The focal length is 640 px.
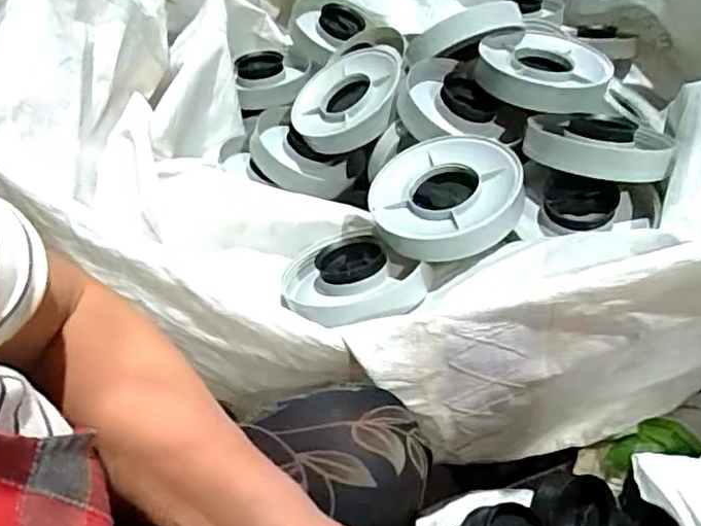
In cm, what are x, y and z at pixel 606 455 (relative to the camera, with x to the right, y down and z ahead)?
(23.2, 17.4, 58.3)

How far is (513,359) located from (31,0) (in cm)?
59.7

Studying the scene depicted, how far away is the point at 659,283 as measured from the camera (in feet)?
1.445

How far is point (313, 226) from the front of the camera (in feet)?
2.375

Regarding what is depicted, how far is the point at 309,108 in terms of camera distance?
864 mm

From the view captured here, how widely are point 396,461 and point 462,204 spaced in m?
0.322

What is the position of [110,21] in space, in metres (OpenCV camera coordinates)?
(-0.274, -0.276, 0.734)

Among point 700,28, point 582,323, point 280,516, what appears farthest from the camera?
point 700,28

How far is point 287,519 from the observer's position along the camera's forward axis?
0.297 m

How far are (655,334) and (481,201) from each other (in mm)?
218

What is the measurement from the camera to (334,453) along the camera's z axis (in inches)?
14.86

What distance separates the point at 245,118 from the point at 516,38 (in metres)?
0.421

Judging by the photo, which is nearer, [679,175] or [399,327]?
[399,327]

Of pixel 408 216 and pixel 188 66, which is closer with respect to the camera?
pixel 408 216

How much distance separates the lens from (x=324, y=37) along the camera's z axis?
1.046 meters

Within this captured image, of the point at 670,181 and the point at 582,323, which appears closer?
the point at 582,323

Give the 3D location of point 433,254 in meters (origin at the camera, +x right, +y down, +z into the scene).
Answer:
(0.082, -0.008, 0.630)

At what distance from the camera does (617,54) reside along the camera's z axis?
3.815 feet

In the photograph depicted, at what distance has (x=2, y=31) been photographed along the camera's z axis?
2.112 feet

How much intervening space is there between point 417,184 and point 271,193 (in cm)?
18.1

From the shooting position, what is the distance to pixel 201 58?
879 mm

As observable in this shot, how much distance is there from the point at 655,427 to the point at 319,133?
1.663 feet

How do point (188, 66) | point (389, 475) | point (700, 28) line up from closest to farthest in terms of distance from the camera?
point (389, 475) < point (188, 66) < point (700, 28)
